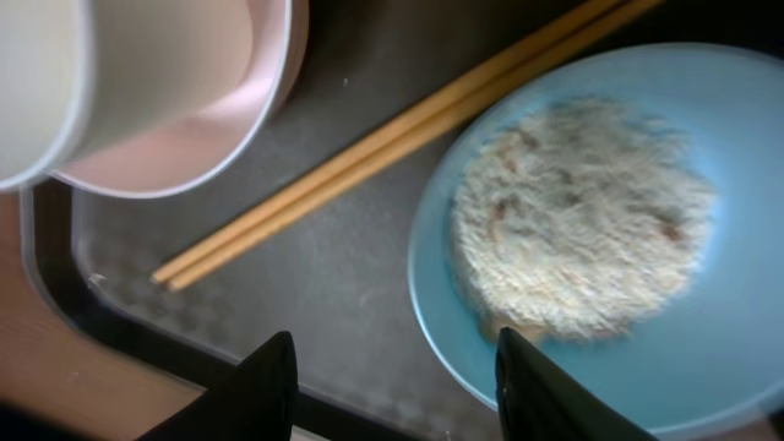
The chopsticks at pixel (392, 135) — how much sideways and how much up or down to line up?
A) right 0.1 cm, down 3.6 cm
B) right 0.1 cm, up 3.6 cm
B) right 0.1 cm, up 3.6 cm
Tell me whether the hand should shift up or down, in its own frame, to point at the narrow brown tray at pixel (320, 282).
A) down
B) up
A) down
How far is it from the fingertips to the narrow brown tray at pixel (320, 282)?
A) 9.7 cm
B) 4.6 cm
A) 9.7 cm
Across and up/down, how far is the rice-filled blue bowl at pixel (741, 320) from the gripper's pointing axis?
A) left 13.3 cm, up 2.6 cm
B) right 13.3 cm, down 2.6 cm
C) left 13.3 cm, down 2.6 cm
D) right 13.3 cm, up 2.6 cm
B) right 13.3 cm, down 2.6 cm
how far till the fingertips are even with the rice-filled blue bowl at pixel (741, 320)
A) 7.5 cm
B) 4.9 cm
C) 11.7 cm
B) 4.9 cm
